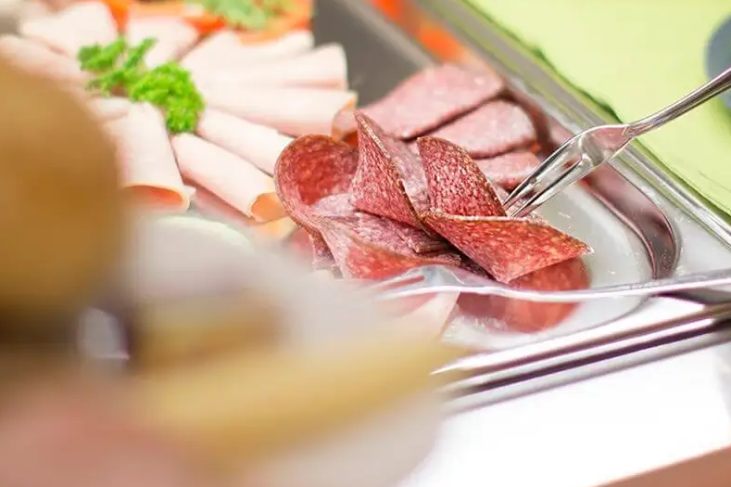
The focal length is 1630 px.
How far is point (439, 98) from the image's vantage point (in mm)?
1297

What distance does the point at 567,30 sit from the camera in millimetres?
1401

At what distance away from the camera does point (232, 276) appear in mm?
566

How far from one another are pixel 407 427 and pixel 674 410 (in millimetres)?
433

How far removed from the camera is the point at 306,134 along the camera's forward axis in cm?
126

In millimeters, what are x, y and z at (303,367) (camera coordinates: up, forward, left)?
(-39, 521, 20)

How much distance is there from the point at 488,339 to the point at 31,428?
60 centimetres

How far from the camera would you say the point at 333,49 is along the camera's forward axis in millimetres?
1393

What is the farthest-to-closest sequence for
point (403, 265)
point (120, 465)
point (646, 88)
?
point (646, 88) → point (403, 265) → point (120, 465)

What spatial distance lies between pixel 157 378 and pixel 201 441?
33mm

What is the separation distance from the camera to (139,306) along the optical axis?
549mm

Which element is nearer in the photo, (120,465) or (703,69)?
(120,465)

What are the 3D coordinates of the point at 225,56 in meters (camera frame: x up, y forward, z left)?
(0.16, 1.39, 0.12)

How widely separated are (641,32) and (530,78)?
143 mm

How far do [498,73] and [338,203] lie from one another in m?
0.23

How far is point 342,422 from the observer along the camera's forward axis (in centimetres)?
51

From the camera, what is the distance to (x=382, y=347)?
54cm

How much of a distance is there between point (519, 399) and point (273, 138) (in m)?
0.43

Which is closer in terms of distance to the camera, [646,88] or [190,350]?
[190,350]

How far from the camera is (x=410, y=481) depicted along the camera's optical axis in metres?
0.83

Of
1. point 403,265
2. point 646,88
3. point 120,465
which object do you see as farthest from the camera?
point 646,88

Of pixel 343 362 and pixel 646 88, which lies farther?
pixel 646 88

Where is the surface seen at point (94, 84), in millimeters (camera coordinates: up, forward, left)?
(128, 1320, 219)
